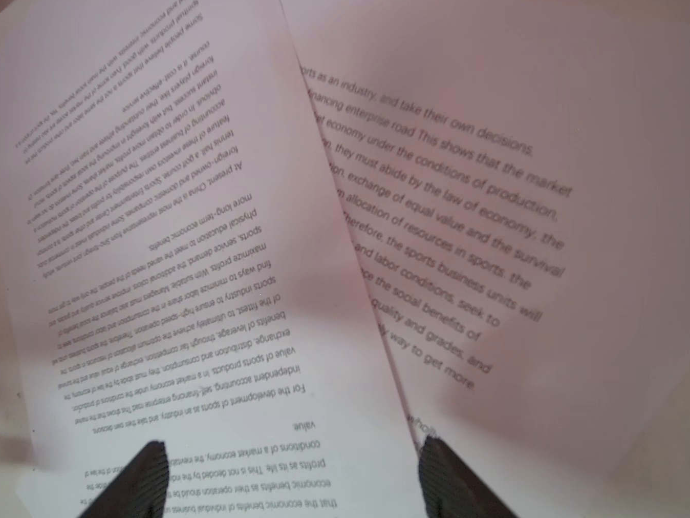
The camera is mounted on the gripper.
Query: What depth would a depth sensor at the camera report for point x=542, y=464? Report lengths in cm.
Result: 10.8 centimetres
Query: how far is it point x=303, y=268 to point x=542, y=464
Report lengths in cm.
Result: 9.1 centimetres
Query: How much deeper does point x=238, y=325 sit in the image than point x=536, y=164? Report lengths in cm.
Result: 2.7 centimetres
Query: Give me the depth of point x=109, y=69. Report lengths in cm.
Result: 15.7 centimetres
